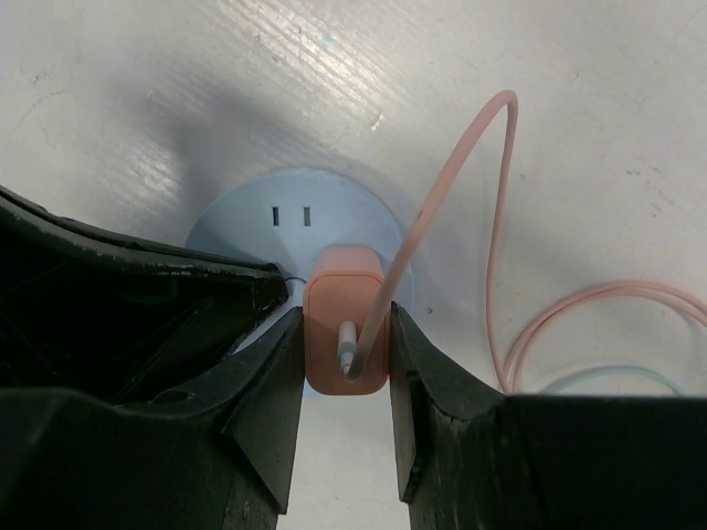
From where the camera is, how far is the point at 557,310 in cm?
20.9

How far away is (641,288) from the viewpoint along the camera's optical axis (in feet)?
0.673

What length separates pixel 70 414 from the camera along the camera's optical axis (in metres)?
0.034

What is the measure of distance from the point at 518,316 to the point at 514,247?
3.5 centimetres

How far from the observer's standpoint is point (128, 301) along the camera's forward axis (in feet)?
0.401

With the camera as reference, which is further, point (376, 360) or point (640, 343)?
point (640, 343)

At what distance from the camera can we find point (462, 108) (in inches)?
7.34

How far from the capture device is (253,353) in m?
0.096

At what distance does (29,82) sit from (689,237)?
30.6cm

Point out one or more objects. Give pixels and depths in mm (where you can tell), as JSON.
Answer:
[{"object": "round socket", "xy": [276, 204], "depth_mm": 172}, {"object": "white desk", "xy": [619, 145], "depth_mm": 188}, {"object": "white connector", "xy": [350, 357], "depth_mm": 98}, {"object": "charger plug", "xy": [344, 305], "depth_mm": 136}, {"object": "pink cable", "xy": [506, 103]}]

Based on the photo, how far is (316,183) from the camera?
17.1 centimetres

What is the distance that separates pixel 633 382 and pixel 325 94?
20.7cm

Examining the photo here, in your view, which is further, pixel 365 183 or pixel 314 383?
pixel 365 183

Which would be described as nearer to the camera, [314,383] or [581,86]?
[314,383]

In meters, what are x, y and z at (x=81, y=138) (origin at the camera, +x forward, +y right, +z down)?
(0.195, -0.128, -0.057)

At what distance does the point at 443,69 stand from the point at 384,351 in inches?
4.80

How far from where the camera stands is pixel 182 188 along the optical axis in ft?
0.656

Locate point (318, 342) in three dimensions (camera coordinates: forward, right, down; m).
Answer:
(0.106, -0.011, 0.019)
